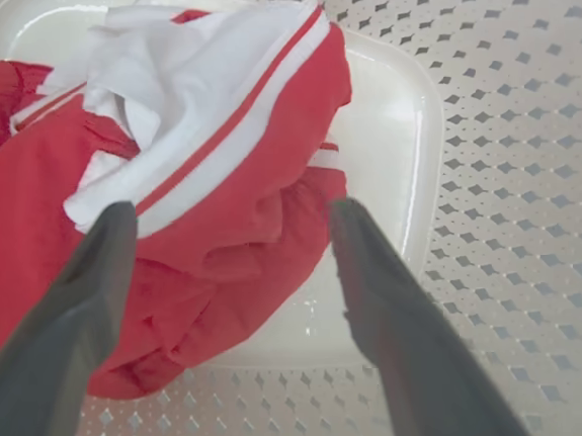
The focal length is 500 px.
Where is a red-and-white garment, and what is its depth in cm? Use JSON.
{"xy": [174, 123], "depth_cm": 18.5}
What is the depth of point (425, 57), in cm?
26.3
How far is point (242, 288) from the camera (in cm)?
24.4
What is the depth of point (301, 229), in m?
0.252
